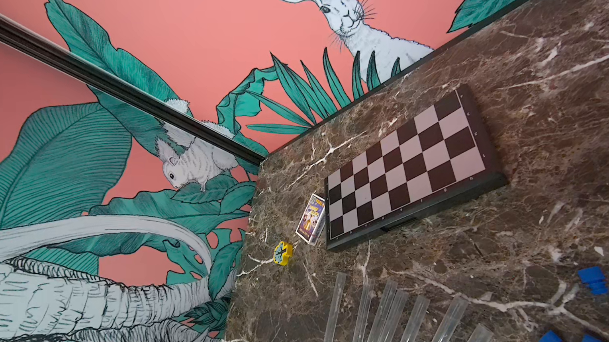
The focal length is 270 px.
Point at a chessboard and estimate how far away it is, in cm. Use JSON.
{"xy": [431, 165], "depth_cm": 36.3}
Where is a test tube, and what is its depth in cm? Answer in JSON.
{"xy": [458, 304], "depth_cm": 30.9}
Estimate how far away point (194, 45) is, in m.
0.564
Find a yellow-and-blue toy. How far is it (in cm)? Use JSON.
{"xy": [283, 251], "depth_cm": 60.2}
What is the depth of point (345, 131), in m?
0.584
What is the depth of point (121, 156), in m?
0.682
